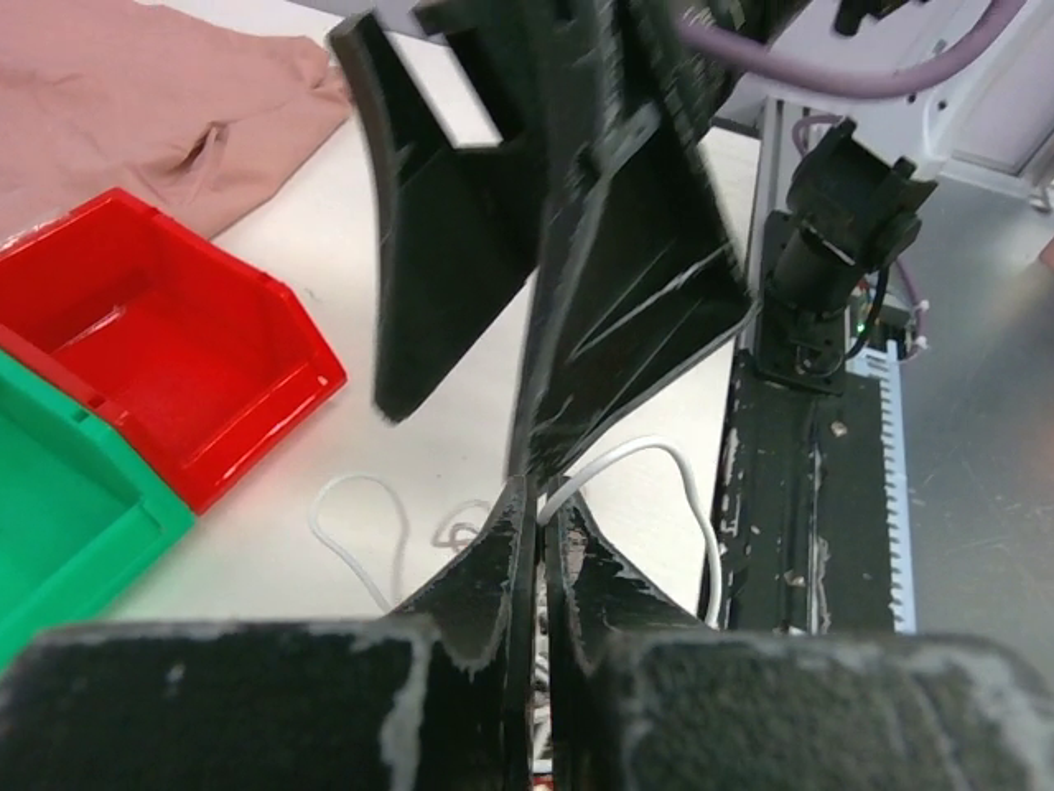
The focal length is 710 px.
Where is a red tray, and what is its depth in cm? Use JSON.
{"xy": [173, 338], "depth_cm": 46.7}
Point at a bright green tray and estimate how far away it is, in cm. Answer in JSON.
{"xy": [9, 511], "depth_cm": 38.5}
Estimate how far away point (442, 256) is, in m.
0.230
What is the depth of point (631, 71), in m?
0.153
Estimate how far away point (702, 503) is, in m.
0.464
